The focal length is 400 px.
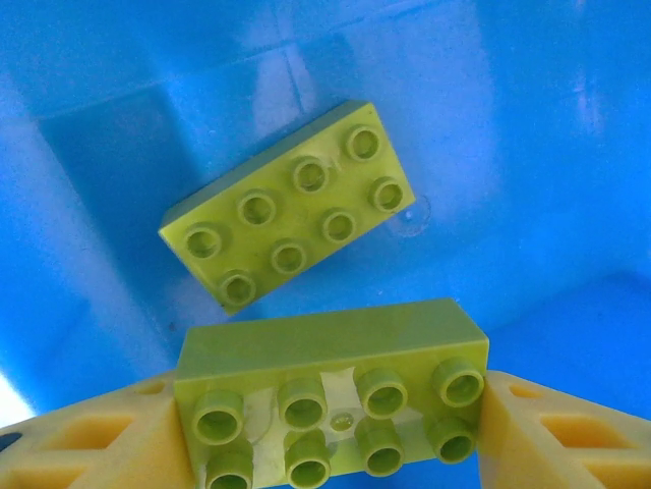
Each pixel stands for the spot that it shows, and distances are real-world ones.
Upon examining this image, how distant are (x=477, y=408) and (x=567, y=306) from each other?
0.11 meters

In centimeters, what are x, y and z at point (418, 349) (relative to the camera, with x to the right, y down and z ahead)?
(1.8, 2.1, 7.9)

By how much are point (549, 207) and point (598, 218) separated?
2.6cm

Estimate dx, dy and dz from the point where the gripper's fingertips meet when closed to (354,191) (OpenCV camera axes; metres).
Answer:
(0.005, -0.050, 0.016)

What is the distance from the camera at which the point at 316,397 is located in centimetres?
7.5

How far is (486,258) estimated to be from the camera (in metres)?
0.16

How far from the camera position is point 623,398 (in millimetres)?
127

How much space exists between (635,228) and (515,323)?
66mm

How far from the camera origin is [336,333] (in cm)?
8.5

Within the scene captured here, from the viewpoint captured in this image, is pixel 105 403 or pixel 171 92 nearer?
pixel 105 403

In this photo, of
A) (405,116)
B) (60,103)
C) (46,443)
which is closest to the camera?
(46,443)

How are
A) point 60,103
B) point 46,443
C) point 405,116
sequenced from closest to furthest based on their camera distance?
point 46,443, point 60,103, point 405,116

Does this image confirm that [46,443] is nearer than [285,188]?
Yes

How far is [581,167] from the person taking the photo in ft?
0.50

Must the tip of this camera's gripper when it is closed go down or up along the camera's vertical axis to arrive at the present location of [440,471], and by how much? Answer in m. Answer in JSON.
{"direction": "down", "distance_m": 0.048}

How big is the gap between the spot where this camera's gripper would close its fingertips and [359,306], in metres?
0.06

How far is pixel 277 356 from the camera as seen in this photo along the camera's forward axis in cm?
7.8

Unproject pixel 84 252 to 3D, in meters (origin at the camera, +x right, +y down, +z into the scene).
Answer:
(-0.072, 0.002, 0.116)

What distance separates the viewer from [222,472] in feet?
0.25

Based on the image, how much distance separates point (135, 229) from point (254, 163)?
0.04 m

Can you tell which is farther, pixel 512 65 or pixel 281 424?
pixel 512 65

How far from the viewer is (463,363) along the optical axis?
0.08 metres

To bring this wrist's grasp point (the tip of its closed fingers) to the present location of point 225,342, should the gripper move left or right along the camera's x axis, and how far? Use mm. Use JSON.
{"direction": "left", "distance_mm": 23}

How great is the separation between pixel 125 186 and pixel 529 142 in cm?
13.4

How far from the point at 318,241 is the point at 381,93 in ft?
0.17

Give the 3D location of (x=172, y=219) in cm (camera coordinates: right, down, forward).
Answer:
(-4.1, -0.7, 10.3)

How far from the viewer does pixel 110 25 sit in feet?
0.32
